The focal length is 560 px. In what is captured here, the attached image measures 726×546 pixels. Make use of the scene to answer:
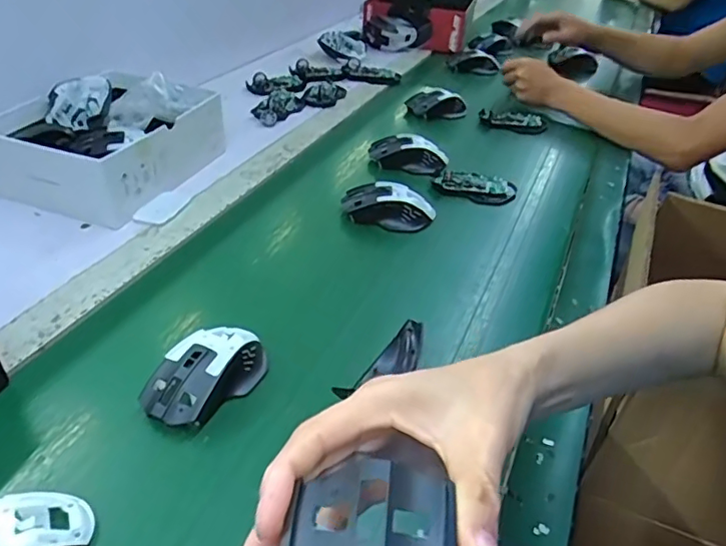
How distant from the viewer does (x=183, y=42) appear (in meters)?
1.718

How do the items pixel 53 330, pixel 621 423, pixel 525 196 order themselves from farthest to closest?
pixel 525 196 → pixel 53 330 → pixel 621 423

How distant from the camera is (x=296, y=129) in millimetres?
896

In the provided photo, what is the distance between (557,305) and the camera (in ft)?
1.901

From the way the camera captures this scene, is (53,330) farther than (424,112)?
No

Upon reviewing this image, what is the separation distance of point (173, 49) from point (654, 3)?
4.843 feet

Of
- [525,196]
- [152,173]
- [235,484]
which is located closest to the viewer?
[235,484]

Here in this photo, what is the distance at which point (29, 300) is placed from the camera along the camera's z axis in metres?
0.544

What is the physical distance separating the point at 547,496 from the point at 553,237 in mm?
368

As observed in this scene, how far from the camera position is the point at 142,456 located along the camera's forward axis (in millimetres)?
418

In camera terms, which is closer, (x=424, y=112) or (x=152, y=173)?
(x=152, y=173)

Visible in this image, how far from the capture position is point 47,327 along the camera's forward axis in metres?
0.517

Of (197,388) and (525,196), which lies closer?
(197,388)

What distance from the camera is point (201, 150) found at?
741mm

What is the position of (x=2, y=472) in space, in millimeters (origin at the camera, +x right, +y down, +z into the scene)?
(-290, 161, 451)

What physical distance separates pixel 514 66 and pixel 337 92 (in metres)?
0.318

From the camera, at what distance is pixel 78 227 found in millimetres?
657

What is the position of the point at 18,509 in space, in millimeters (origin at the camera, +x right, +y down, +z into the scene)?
(-216, 148, 351)

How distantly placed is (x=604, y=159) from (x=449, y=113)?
0.269 m

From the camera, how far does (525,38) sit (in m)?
1.246

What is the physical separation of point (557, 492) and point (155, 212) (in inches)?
20.76

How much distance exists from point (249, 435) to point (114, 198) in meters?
0.347

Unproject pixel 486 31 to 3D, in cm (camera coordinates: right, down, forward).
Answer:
(34.2, -67.0, 155.5)
